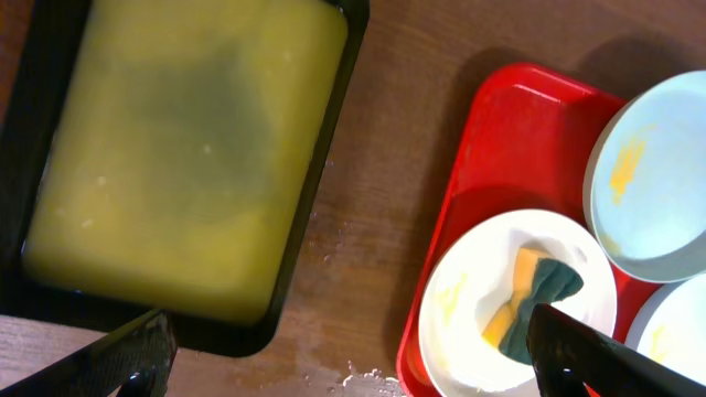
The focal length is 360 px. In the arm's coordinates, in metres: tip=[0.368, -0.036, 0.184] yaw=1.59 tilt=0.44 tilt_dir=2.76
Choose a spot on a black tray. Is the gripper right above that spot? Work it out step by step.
Black tray: pixel (30, 301)
Where the gripper would land: (308, 228)
Gap right in the picture ≈ -0.183 m
Gap up in the picture ≈ -0.043 m
Picture right, in the arm's axes = (cos(yaw), sin(yaw)) = (cos(1.59), sin(1.59)) = (-0.019, 1.000)
Picture up, in the arm's axes = (-sin(yaw), cos(yaw)) = (-1.000, -0.019)
Move = gap right × picture right + gap up × picture up = -0.183 × (-0.019, 1.000) + (-0.043) × (-1.000, -0.019) = (0.046, -0.182) m
New position = tip + move = (0.368, -0.036) + (0.046, -0.182) = (0.414, -0.218) m
Length of the move = √(0.046² + (-0.182)²) = 0.188 m
Lined up (within 0.02 m)? 0.188 ≥ 0.02, so no
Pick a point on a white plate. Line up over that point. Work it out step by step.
White plate: pixel (469, 368)
Where the gripper would land: (308, 228)
Gap right in the picture ≈ 0.142 m
Gap up in the picture ≈ -0.127 m
Picture right, in the arm's axes = (cos(yaw), sin(yaw)) = (cos(1.59), sin(1.59)) = (-0.019, 1.000)
Picture up, in the arm's axes = (-sin(yaw), cos(yaw)) = (-1.000, -0.019)
Move = gap right × picture right + gap up × picture up = 0.142 × (-0.019, 1.000) + (-0.127) × (-1.000, -0.019) = (0.124, 0.144) m
New position = tip + move = (0.368, -0.036) + (0.124, 0.144) = (0.492, 0.108) m
Length of the move = √(0.124² + 0.144²) = 0.190 m
Already lined up (within 0.02 m)? 0.190 ≥ 0.02, so no
